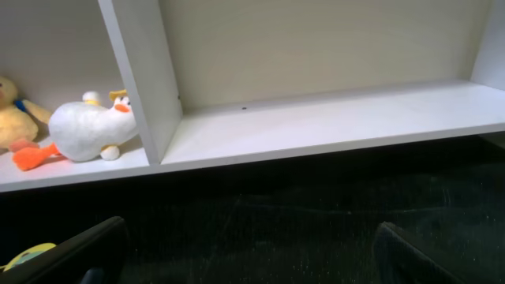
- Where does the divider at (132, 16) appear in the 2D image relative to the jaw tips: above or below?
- Above.
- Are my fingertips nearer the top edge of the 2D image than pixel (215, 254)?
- Yes.
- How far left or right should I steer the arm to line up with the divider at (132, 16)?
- Left: 136 millimeters.
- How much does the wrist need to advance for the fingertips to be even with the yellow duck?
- 267 millimeters.
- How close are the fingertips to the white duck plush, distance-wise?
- 297 millimeters.
